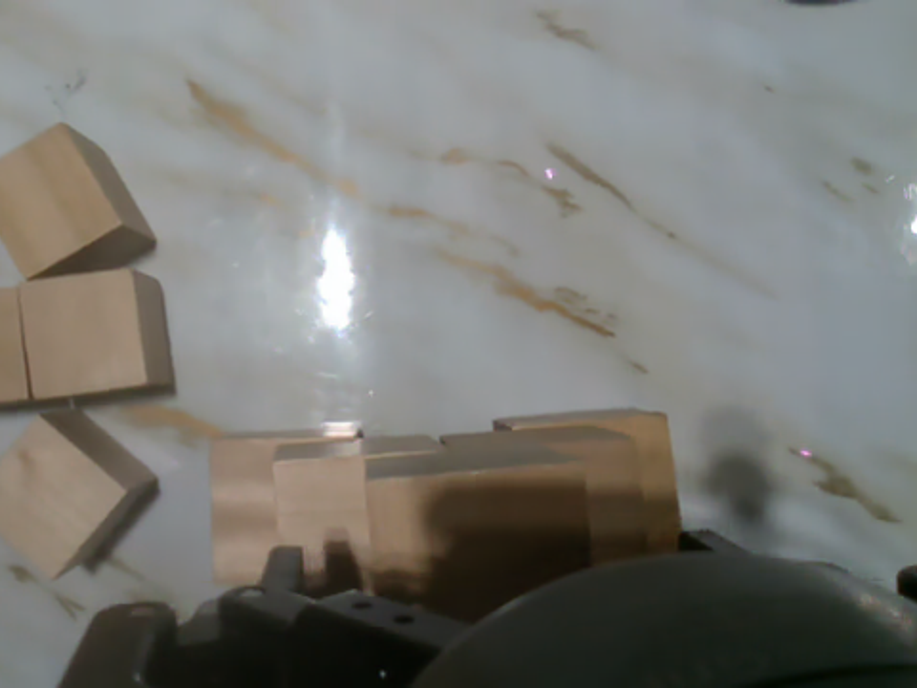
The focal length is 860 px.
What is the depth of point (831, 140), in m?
0.397
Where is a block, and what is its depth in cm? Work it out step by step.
Position in the image: (52, 193)
Opposite edges: (5, 243), (120, 177)
Size in the image = √((120 - 5)² + (243 - 177)²) = 133 px
True size ≈ 5.9 cm
Depth = focal length · true size / size in the image = 860 · 5.9 / 133 = 38.2 cm
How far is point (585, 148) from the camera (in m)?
0.402
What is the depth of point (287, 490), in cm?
28.6
